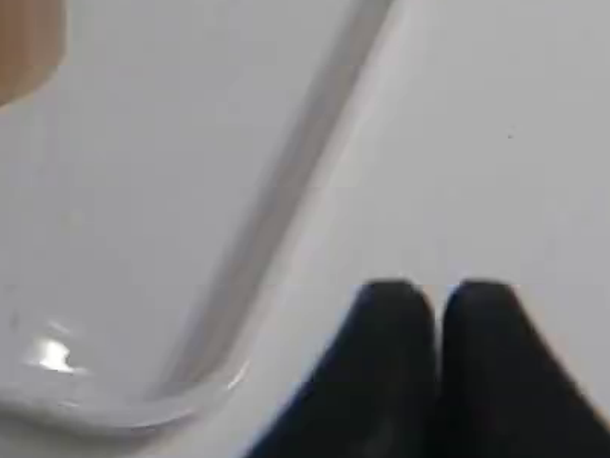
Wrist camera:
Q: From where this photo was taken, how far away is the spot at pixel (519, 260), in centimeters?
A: 41.3 cm
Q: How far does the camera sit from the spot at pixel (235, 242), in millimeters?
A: 401 mm
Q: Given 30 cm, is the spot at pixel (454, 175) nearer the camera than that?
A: no
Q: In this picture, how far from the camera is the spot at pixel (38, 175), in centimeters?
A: 41.2 cm
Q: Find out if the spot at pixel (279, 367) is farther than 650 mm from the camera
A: no
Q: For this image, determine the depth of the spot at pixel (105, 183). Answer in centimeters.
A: 41.2 cm
